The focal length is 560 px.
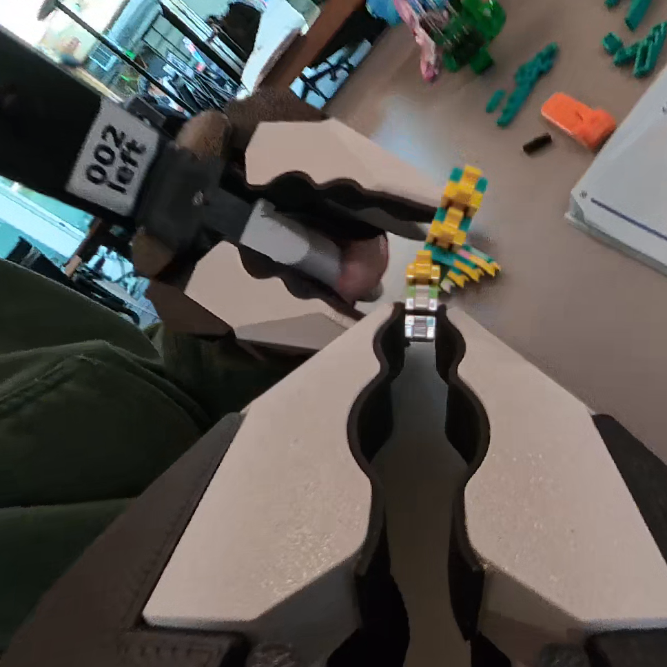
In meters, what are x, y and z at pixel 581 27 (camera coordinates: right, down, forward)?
(0.162, -0.196, 0.343)

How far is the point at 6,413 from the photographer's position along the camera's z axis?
0.247 metres

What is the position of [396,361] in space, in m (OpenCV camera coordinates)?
(0.016, 0.007, 0.126)

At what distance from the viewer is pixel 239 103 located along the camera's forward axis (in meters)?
0.234

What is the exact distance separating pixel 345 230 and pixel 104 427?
136mm

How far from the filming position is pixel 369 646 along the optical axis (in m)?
0.199

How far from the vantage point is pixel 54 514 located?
0.217m

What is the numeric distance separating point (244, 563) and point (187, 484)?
1.9 cm

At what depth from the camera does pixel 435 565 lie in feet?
0.657

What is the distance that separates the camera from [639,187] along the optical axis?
0.684ft

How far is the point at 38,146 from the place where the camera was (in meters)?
0.220

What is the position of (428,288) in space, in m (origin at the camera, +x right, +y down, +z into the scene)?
(0.025, -0.011, 0.135)

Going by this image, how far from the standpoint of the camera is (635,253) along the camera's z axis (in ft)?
0.653

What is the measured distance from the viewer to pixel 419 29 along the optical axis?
1.314 ft
